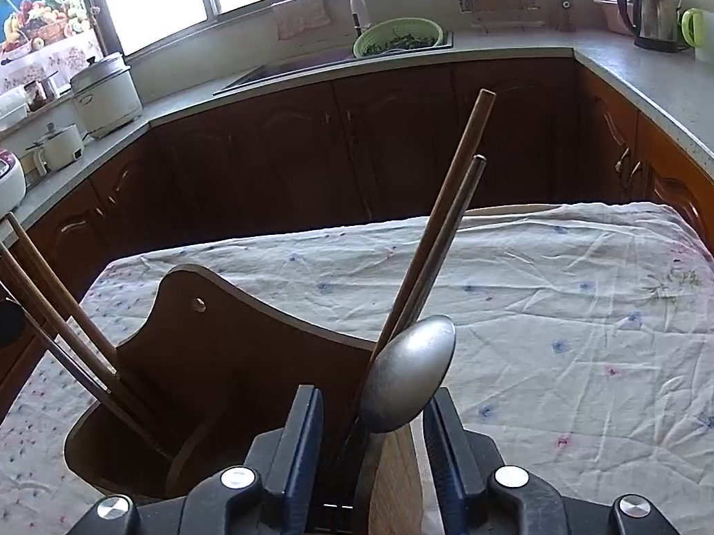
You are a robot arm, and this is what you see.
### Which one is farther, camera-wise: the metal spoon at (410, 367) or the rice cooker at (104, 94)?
rice cooker

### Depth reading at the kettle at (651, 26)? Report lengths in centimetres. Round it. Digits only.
85

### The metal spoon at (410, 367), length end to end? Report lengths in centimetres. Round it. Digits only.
4

